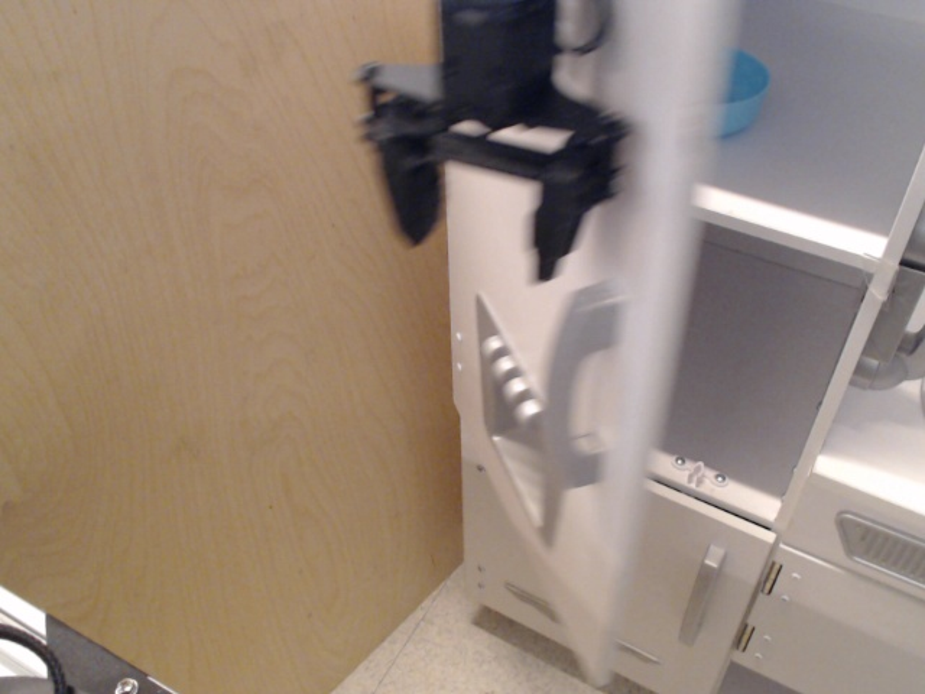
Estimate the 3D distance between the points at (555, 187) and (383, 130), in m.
0.070
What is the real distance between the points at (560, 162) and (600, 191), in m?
0.018
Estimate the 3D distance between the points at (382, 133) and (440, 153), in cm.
2.3
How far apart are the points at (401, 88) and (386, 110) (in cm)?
1.4
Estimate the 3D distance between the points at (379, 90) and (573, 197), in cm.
8.3
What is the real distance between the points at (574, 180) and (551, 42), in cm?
5.6
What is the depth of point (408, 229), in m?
0.357
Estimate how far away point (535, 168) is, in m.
0.321
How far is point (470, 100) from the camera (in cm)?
30.7
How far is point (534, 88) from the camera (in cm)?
31.9
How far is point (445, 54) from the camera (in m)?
0.300
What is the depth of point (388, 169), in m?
0.340
